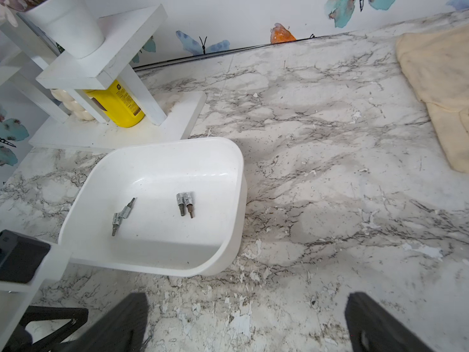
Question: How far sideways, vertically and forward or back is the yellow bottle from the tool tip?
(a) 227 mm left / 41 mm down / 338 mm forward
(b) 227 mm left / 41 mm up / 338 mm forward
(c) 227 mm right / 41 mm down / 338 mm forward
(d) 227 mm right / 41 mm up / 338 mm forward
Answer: (b)

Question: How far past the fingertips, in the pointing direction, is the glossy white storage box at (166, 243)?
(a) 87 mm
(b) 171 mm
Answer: (b)

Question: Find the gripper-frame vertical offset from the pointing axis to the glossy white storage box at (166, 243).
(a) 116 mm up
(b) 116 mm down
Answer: (b)

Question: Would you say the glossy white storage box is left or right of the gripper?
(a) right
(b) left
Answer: (b)

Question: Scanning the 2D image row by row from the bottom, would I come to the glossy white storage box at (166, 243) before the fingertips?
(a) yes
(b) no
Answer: (b)

